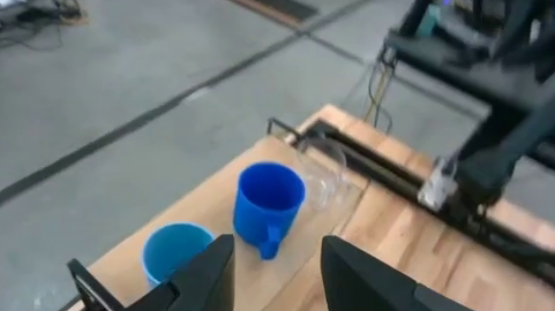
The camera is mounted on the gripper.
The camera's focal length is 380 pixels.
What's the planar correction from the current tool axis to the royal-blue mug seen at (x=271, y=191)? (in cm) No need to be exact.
right: 2 cm and down: 13 cm

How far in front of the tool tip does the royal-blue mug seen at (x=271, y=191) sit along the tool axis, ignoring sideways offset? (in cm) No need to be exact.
about 39 cm

